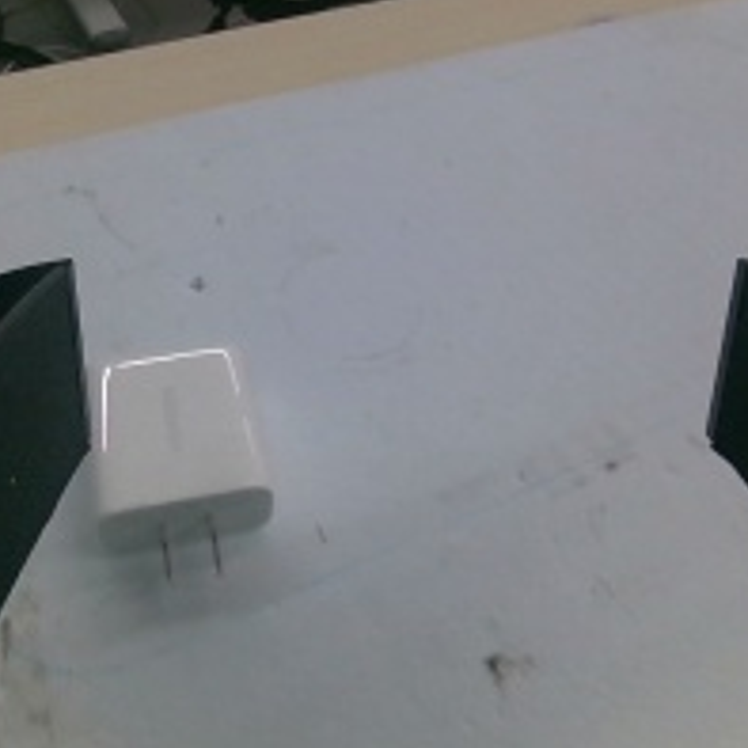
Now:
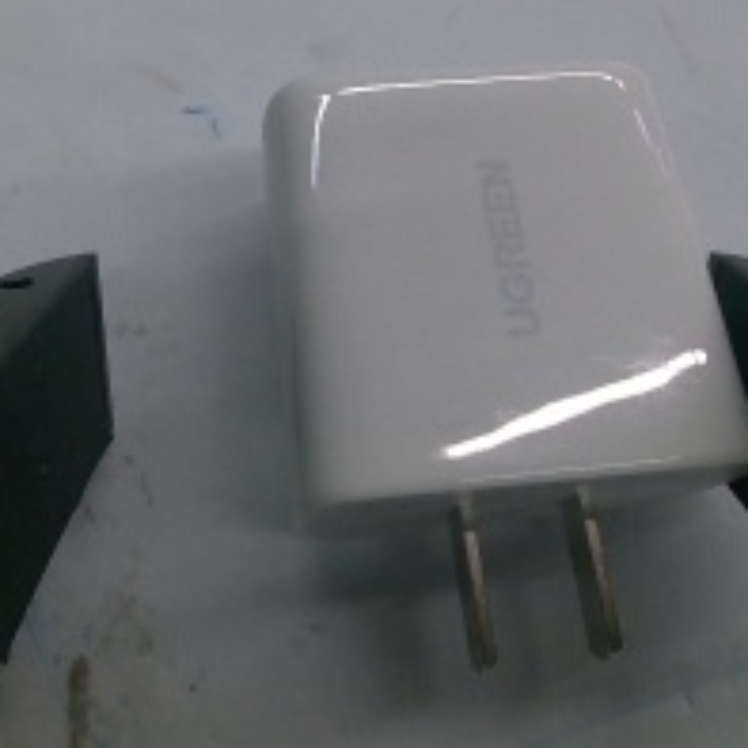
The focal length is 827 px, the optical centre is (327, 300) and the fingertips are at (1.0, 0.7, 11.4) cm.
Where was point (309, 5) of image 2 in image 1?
[111, 323]
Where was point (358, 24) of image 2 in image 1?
[135, 330]
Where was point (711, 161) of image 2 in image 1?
[300, 376]
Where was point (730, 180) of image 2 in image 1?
[308, 384]
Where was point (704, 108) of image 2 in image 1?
[298, 352]
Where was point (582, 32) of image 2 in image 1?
[243, 323]
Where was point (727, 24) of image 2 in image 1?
[312, 312]
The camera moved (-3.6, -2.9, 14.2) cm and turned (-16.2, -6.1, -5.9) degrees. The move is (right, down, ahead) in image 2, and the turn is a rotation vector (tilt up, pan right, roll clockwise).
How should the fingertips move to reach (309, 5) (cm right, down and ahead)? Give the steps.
Same point in image 1: (111, 323)
Lens distortion: small
With the camera's turn undone = (111, 323) rotated by (16.2, 6.1, 5.9) degrees = (208, 68)
Disparity in x = 208 - 309 = -101 px
Pixels from centre = 208 - 327 = -119 px
Depth = (focal length * move right - pixels from centre * move ahead) / disparity = (827 * (-3.6) - (-119) * 14.2) / (-101) = (-2977.2 - (-1689.8)) / (-101) = -1287.4 / (-101) = 12.7 cm
Right of the camera = (x - centre x) * depth / focal length = (309 - 327) * 12.7 / 827 = -0.3 cm
Down from the camera = (y - centre y) * depth / focal length = (5 - 300) * 12.7 / 827 = -4.5 cm
From the fingertips = (right, down, depth) - fingertips = (-0.3, -4.5, 12.7) - (1.0, 0.7, 11.4) = (-1.3, -5.2, 1.3) cm
Would the fingertips close on that exact spot? no
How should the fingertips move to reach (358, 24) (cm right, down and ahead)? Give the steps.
Same point in image 1: (135, 330)
Lens distortion: small
With the camera's turn undone = (135, 330) rotated by (16.2, 6.1, 5.9) degrees = (232, 78)
Disparity in x = 232 - 358 = -126 px
Pixels from centre = 232 - 327 = -95 px
Depth = (focal length * move right - pixels from centre * move ahead) / disparity = (827 * (-3.6) - (-95) * 14.2) / (-126) = (-2977.2 - (-1349)) / (-126) = -1628.2 / (-126) = 12.9 cm
Right of the camera = (x - centre x) * depth / focal length = (358 - 327) * 12.9 / 827 = 0.5 cm
Down from the camera = (y - centre y) * depth / focal length = (24 - 300) * 12.9 / 827 = -4.3 cm
From the fingertips = (right, down, depth) - fingertips = (0.5, -4.3, 12.9) - (1.0, 0.7, 11.4) = (-0.5, -5.0, 1.5) cm
Would the fingertips close on that exact spot? no
